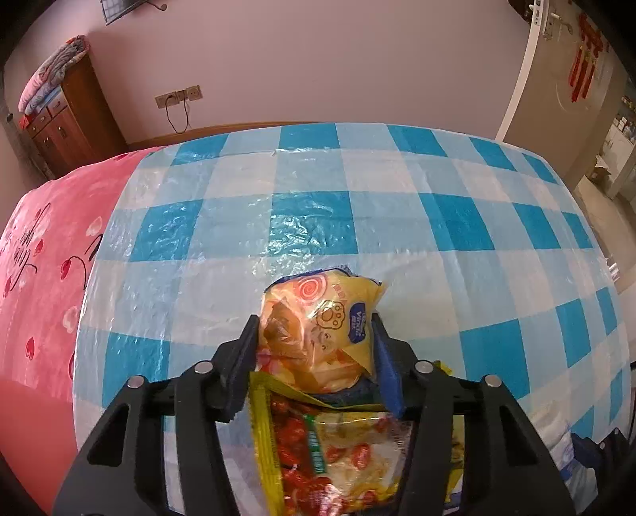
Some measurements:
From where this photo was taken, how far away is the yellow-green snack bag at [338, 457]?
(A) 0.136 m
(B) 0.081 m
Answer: B
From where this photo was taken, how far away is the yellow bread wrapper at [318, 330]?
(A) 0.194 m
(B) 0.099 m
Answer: B
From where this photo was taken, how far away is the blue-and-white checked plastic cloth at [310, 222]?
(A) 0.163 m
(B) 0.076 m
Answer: A
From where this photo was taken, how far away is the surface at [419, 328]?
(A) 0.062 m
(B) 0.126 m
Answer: B
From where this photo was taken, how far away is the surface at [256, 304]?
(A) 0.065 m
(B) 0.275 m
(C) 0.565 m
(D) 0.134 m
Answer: D
